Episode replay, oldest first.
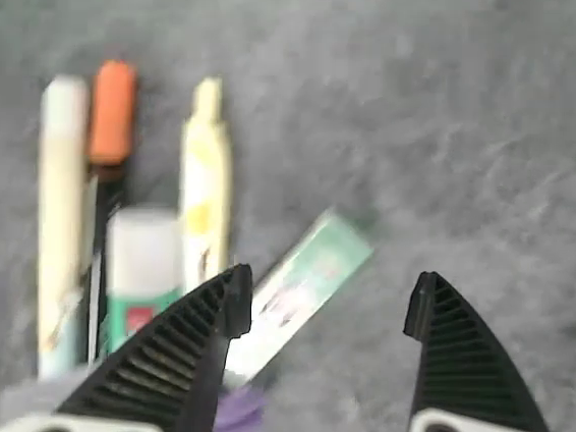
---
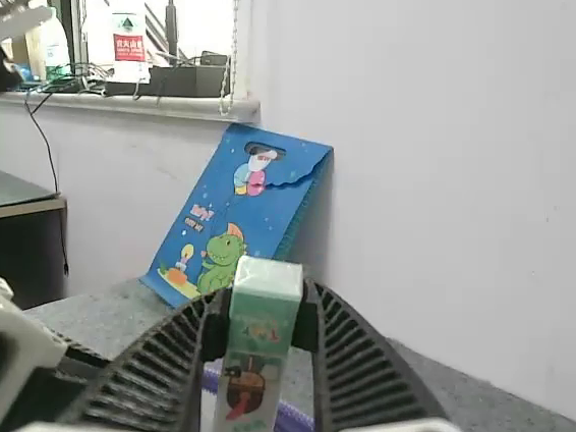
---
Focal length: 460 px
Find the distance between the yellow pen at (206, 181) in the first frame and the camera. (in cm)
I'd estimate 13.3 cm.

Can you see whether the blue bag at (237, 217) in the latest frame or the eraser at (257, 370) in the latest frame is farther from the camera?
The blue bag, by depth.

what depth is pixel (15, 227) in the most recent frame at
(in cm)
Pixel (15, 227) in the most recent frame sits about 121.1 cm away.

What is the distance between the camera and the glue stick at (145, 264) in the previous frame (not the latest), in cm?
13.4 cm or so.

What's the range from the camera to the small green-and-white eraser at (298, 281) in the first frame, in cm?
13.4 cm.

